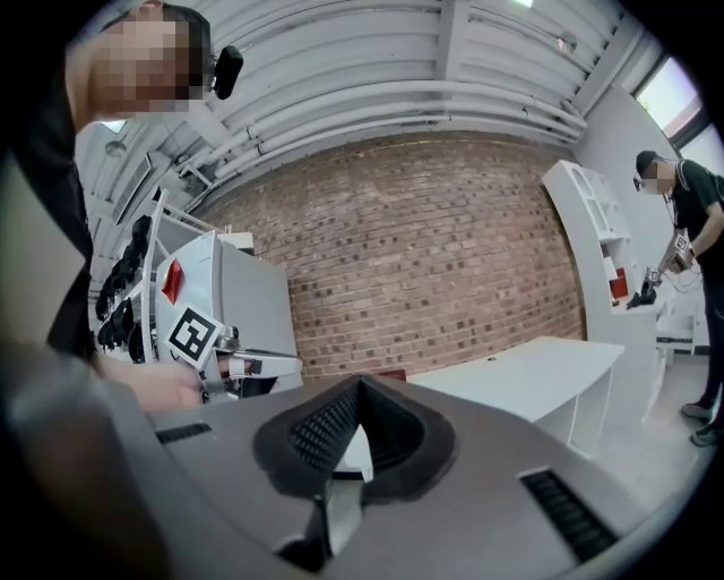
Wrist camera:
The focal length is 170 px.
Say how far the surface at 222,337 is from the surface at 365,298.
32.7 in
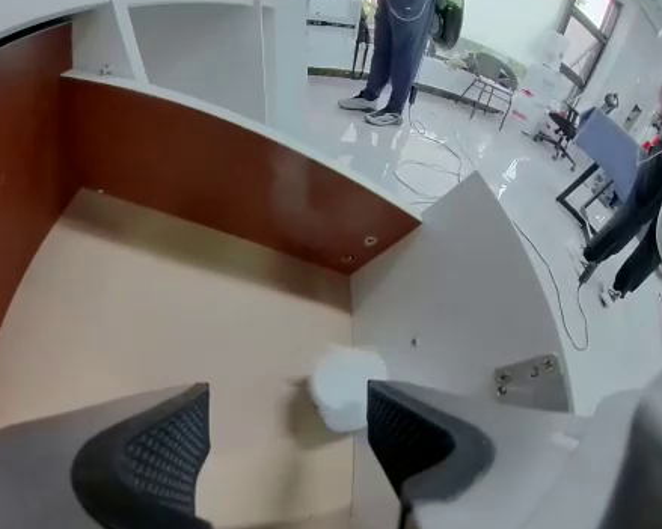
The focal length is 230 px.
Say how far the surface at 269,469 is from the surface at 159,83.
32.5 in
